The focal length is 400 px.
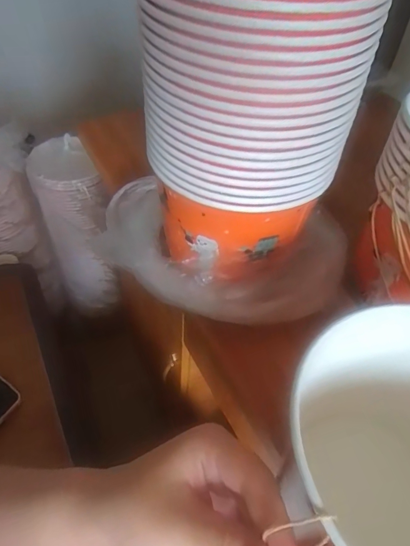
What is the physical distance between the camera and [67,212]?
86.6 cm

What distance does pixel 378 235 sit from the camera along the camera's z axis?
0.350 m

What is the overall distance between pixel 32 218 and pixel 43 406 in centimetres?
42.5

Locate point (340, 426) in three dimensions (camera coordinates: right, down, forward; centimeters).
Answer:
(10.8, 12.3, 32.2)

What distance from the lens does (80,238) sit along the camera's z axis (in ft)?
3.052

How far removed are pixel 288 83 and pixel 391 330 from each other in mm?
195

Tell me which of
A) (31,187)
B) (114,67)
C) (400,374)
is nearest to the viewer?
(400,374)

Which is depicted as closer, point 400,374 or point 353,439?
point 400,374

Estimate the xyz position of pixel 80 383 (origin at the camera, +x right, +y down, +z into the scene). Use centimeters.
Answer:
(-36.4, 32.4, 118.7)

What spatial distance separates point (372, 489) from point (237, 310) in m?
0.171

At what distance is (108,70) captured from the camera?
59.13 inches

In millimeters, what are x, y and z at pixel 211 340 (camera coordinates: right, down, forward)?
(7, 70, 416)

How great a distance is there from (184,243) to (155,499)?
0.701ft

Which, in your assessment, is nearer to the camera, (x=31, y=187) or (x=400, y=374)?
(x=400, y=374)

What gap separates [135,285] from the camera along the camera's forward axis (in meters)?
1.133

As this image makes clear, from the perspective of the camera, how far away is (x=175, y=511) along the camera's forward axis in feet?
0.669

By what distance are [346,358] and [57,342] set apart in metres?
1.053

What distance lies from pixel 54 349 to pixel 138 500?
1046 mm

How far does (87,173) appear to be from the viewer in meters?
0.820

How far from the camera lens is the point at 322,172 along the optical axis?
0.339 m

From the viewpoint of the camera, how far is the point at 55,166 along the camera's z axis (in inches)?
32.88

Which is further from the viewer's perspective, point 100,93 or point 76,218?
point 100,93

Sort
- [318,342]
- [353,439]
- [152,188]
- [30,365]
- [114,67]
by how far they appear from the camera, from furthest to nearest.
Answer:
[114,67] > [30,365] > [152,188] > [353,439] > [318,342]
